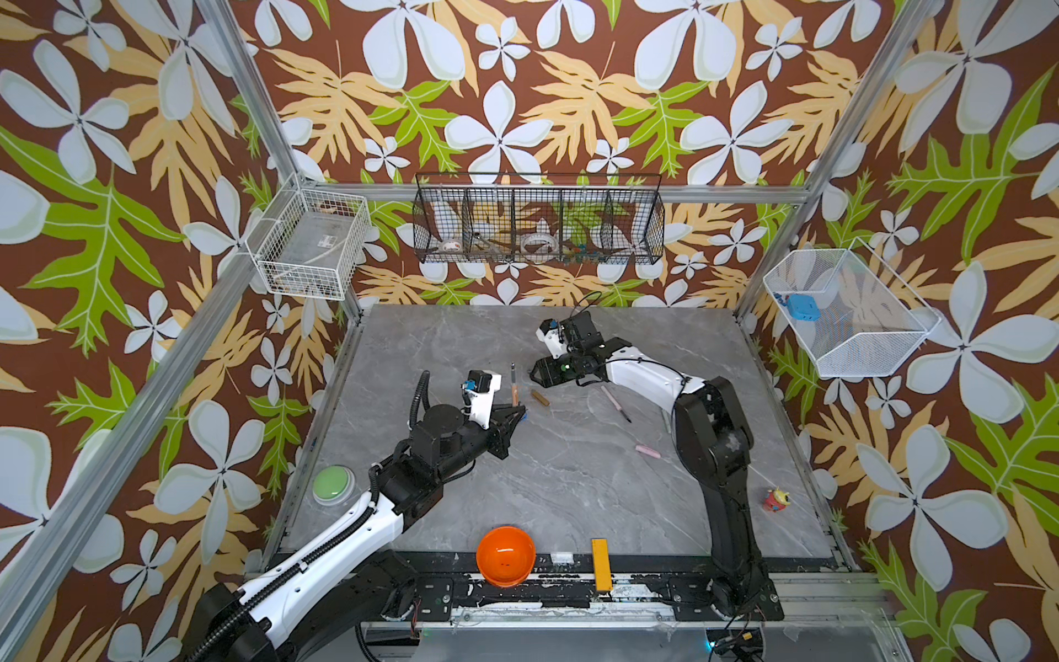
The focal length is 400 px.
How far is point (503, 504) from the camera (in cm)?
87.4
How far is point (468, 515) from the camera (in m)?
0.855
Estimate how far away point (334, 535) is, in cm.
48.6
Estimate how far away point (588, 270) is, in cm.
115.8
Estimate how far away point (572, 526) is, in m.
0.843
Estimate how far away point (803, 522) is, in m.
0.848
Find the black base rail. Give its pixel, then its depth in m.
(457, 581), 0.782 m
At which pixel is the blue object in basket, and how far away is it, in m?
(801, 306), 0.874 m
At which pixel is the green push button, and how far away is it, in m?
(331, 482), 0.881 m
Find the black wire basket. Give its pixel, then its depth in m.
(528, 217), 0.988 m
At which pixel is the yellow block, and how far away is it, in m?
(600, 550), 0.803 m
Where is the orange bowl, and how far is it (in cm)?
(506, 555), 78.4 cm
